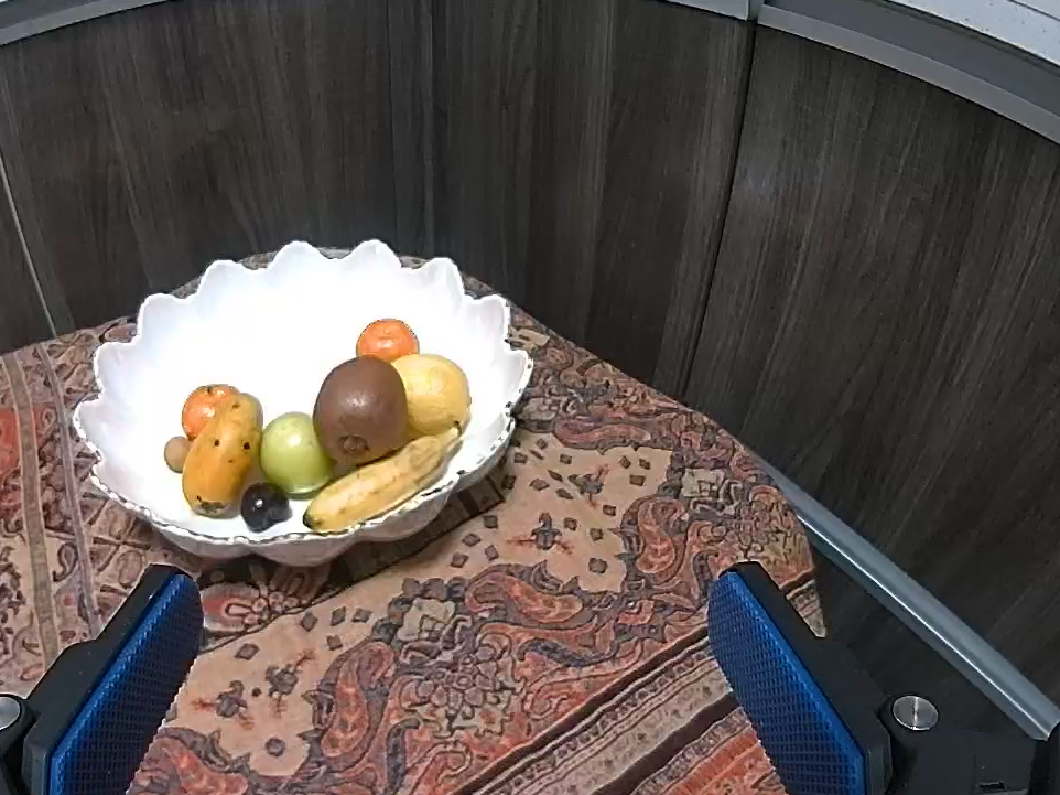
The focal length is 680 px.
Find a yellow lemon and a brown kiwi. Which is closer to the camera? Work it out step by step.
Yellow lemon: pixel (437, 390), depth ≈ 40.9 cm
Brown kiwi: pixel (360, 409), depth ≈ 36.0 cm
Depths: 36.0 < 40.9
Closer to the camera: brown kiwi
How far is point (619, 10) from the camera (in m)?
0.434
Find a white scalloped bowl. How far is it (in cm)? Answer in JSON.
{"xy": [179, 334], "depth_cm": 47.2}
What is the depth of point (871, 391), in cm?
38.6
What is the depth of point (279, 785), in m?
0.265
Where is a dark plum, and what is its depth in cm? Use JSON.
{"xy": [262, 504], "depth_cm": 37.3}
